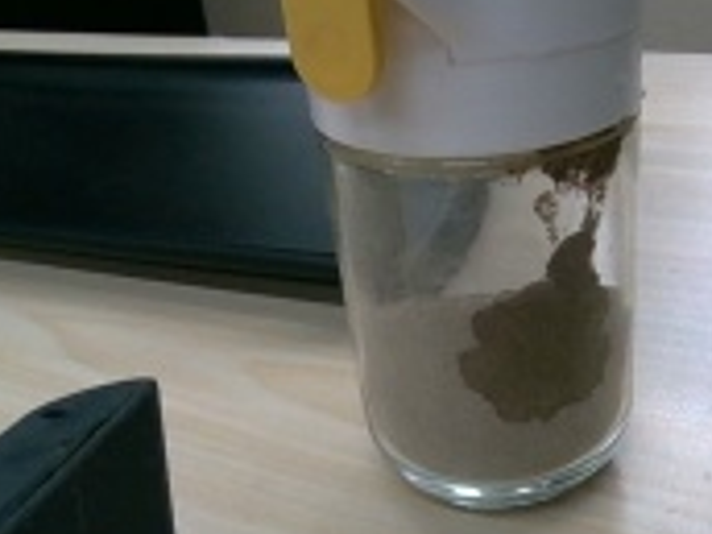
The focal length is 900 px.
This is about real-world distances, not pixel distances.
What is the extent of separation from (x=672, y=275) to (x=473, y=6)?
0.516ft

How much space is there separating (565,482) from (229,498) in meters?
0.072

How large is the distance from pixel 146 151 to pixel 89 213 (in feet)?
0.204

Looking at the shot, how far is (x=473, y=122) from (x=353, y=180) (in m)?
0.026

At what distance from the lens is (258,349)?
0.812 feet

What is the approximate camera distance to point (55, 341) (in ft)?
0.880

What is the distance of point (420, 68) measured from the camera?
0.430 ft

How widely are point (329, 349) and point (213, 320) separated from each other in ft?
0.137

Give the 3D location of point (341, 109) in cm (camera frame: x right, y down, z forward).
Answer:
(-0.2, -2.4, 14.3)

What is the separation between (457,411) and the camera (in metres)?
0.160

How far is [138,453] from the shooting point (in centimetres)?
8.5

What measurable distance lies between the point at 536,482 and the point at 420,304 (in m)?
0.045

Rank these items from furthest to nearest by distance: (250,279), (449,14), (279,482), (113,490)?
1. (250,279)
2. (279,482)
3. (449,14)
4. (113,490)

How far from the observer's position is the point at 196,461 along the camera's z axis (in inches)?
8.19

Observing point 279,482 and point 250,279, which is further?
point 250,279

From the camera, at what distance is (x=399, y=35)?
0.426ft

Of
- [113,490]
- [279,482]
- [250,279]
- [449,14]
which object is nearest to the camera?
[113,490]

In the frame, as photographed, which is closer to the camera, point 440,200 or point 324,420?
point 440,200

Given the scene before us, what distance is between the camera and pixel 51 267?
314 millimetres

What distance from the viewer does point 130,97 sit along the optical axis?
469mm

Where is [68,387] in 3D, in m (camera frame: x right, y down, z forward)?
(-0.074, 0.032, 0.245)

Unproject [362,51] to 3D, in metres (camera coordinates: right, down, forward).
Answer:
(0.001, -0.029, 0.126)

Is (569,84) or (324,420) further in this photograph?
(324,420)
